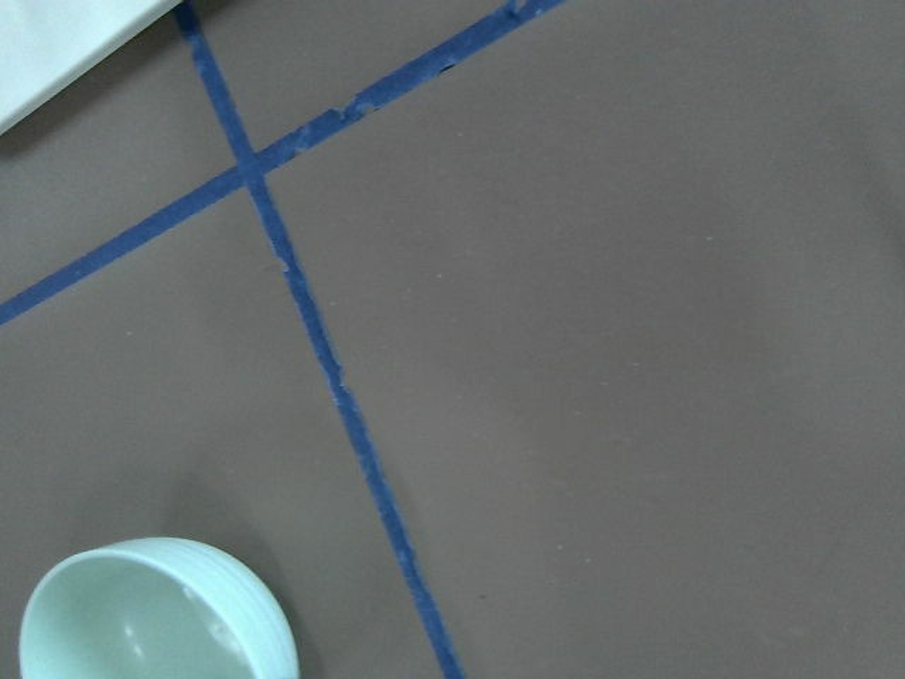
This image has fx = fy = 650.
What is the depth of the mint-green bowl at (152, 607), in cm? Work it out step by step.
True size ≈ 11.4 cm
Edges: (27, 608), (279, 608)
Size in pixels = 279 − 27 = 252 px
Depth = focal length × true size ÷ size in pixels = 650 × 11.4 ÷ 252 = 29.4 cm
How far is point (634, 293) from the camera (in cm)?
24.9
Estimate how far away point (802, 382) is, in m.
0.23
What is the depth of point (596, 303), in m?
0.25
